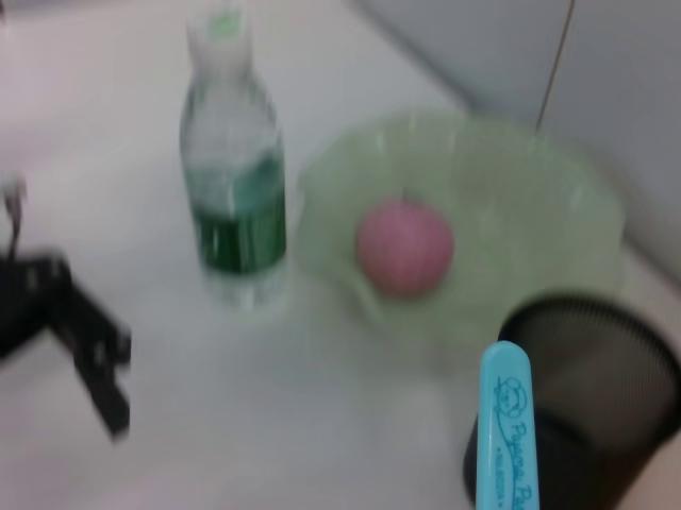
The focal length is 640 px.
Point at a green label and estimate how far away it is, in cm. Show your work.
Position in the image: (245, 244)
Edges: (199, 245), (284, 227)
Size in the image = sqrt((284 - 199)^2 + (245 - 227)^2) = 87 px
True size ≈ 5.4 cm
Distance = focal length * true size / size in the image = 640 * 5.4 / 87 = 39.7 cm
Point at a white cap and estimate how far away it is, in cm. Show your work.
Position in the image: (218, 36)
Edges: (189, 40), (250, 37)
Size in the image = sqrt((250 - 189)^2 + (40 - 37)^2) = 61 px
True size ≈ 3.0 cm
Distance = focal length * true size / size in the image = 640 * 3.0 / 61 = 31.5 cm
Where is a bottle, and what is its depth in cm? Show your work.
Position in the image: (230, 135)
Edges: (183, 165), (282, 150)
Size in the image = sqrt((282 - 183)^2 + (165 - 150)^2) = 100 px
True size ≈ 5.7 cm
Distance = focal length * true size / size in the image = 640 * 5.7 / 100 = 36.5 cm
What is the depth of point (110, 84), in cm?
61.2
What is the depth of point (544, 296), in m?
0.31
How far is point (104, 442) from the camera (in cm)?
36.2
